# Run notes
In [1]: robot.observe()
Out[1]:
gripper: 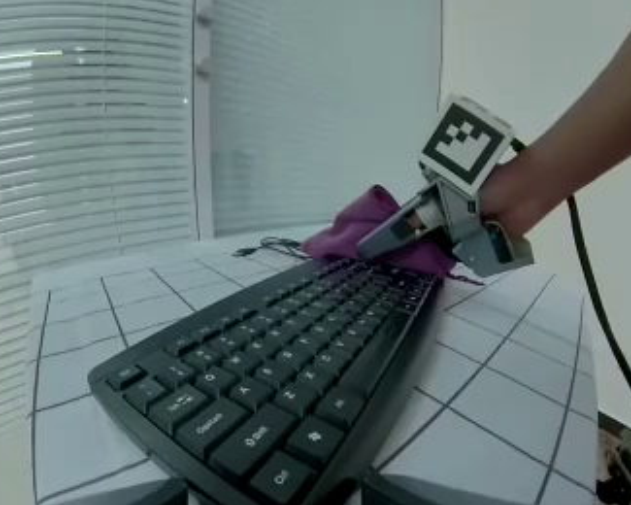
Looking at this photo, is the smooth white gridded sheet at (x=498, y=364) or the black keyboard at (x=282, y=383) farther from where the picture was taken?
the smooth white gridded sheet
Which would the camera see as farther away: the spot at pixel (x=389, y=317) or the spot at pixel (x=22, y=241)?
the spot at pixel (x=22, y=241)
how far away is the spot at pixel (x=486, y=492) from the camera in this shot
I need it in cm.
9.4 centimetres
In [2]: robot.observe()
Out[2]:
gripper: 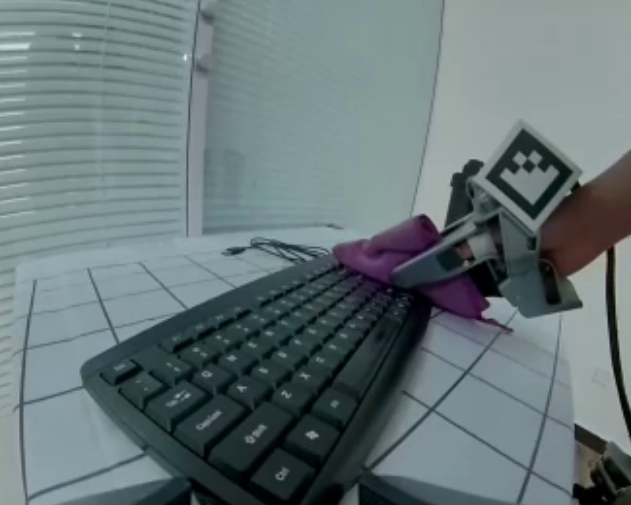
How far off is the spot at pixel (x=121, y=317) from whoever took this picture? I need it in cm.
21.3 centimetres
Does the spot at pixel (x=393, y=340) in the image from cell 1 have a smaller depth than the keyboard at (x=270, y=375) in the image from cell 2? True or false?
false
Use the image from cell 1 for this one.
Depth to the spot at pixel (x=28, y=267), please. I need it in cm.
35.3 centimetres
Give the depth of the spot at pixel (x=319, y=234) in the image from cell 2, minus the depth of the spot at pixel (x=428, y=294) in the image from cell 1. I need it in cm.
45.6 centimetres
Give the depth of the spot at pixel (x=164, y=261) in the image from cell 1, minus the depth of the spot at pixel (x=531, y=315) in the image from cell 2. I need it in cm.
17.0 centimetres
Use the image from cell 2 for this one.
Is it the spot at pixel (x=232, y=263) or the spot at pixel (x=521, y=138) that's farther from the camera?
the spot at pixel (x=232, y=263)
